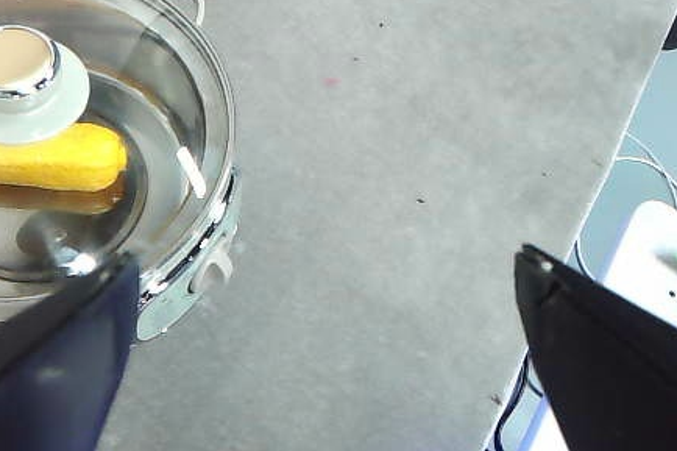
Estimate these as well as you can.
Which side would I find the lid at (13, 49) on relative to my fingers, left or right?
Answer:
left
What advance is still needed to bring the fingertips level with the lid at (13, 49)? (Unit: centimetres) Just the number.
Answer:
24.0
